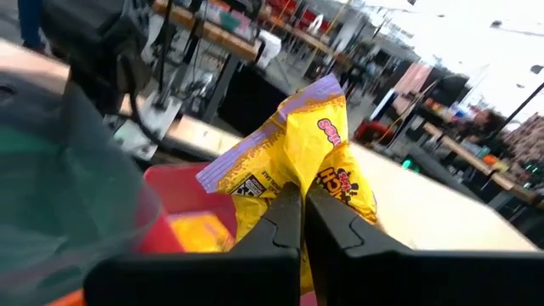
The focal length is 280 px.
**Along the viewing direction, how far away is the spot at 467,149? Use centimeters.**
273.3 centimeters

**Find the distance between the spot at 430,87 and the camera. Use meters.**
3.570 meters

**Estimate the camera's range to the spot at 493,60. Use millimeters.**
3753 millimeters

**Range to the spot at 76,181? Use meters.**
0.271 meters

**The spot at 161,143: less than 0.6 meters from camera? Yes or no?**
yes

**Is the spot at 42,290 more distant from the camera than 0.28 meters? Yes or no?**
no

